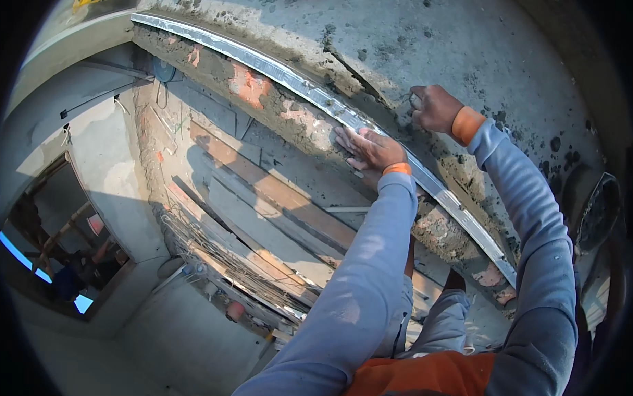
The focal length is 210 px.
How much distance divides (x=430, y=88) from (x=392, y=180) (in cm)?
17.6

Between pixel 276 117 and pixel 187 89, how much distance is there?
101.0 centimetres

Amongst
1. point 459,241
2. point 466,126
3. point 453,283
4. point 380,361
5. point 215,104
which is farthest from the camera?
point 215,104

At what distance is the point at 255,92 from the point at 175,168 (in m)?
1.794

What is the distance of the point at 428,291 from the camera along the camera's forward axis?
1170 millimetres

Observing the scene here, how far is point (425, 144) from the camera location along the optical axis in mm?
440

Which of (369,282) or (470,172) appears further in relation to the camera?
(470,172)

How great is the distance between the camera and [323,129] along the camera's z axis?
463 millimetres

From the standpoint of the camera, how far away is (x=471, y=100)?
0.336 meters

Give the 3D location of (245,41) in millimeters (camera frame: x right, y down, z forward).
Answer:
(-204, -447, 455)

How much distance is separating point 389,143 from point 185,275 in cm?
510.4

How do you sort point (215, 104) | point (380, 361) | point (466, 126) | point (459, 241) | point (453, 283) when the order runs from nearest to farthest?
point (466, 126), point (380, 361), point (459, 241), point (453, 283), point (215, 104)

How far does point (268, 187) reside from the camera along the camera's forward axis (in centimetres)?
119.8

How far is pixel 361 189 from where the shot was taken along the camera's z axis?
0.498 m

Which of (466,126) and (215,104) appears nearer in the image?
(466,126)

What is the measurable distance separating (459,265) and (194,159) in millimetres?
1752

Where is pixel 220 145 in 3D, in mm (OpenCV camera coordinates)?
(-578, -314, 1149)

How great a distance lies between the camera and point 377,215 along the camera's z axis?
12.10 inches

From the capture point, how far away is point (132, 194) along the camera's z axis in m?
1.751

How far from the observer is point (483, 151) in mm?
231

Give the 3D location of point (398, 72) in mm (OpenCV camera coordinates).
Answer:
(180, -278, 380)

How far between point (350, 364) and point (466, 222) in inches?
16.19
